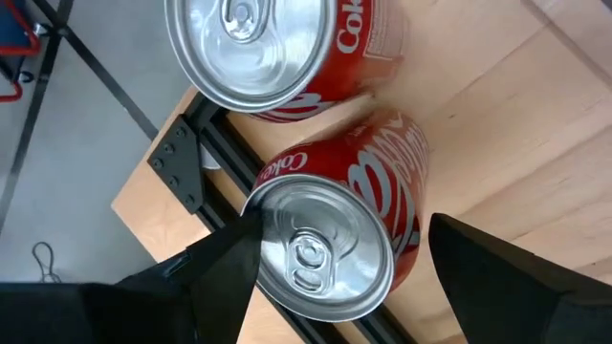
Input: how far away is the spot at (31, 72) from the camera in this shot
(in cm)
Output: Maybe 172.2 centimeters.
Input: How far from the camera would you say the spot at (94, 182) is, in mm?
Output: 1807 millimeters, roughly.
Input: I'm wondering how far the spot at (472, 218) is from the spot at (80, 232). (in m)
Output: Around 2.473 meters, point to point.
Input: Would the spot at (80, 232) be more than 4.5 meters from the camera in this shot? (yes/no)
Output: No
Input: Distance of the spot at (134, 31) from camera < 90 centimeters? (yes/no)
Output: No
